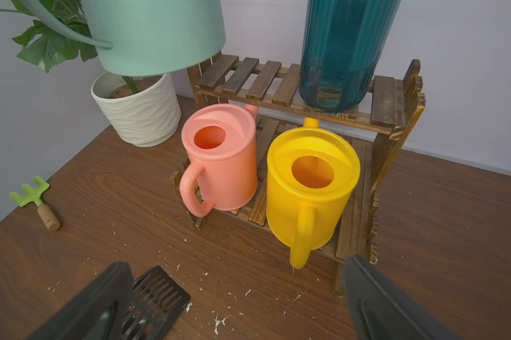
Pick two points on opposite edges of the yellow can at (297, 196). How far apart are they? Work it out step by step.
Actual size ≈ 13.8 cm
Opposite edges: (278, 239), (329, 131)
Size in pixels = √((329 − 278)² + (239 − 131)²) = 119 px
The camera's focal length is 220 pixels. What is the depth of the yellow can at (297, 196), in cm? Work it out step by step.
Distance = focal length × actual size ÷ size in pixels = 220 × 13.8 ÷ 119 = 25.5 cm
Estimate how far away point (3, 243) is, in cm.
52.0
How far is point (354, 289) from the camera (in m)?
0.085
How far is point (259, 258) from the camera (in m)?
0.425
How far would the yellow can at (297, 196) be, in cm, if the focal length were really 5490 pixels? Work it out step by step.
Distance = focal length × actual size ÷ size in pixels = 5490 × 13.8 ÷ 119 = 636.7 cm
